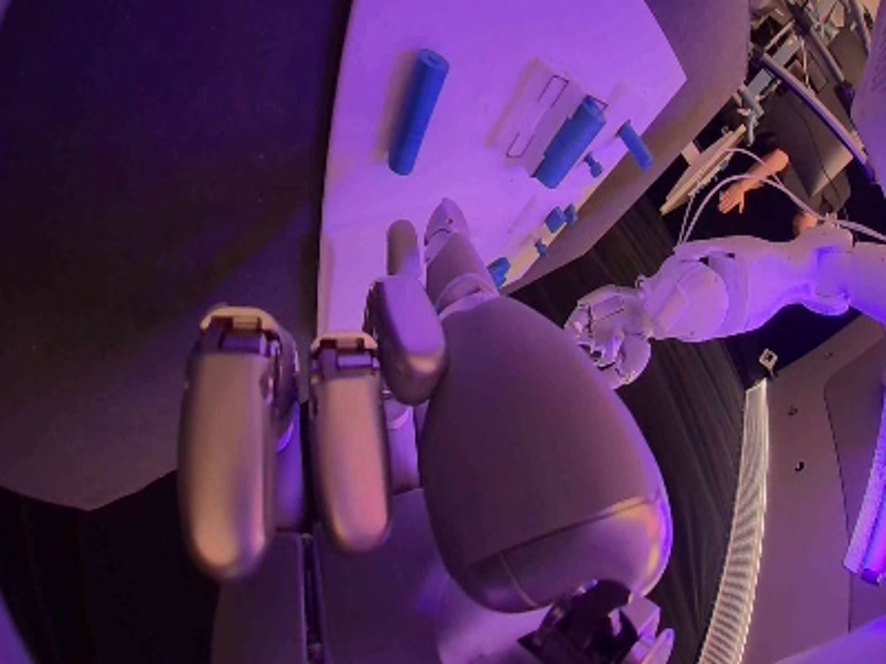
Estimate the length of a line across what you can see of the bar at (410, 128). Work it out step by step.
True span: about 4.9 cm
Opposite edges: (396, 171), (435, 53)
Span in the image = sqrt((435 - 396)^2 + (171 - 53)^2) = 124 px
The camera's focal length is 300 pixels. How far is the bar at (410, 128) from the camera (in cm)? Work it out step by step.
Depth = focal length * true span / span in the image = 300 * 4.9 / 124 = 11.9 cm
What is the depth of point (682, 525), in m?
1.171
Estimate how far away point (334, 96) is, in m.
0.105
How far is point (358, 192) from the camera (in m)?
0.155
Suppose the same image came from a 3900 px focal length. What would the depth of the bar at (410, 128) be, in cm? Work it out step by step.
Depth = focal length * true span / span in the image = 3900 * 4.9 / 124 = 154.1 cm
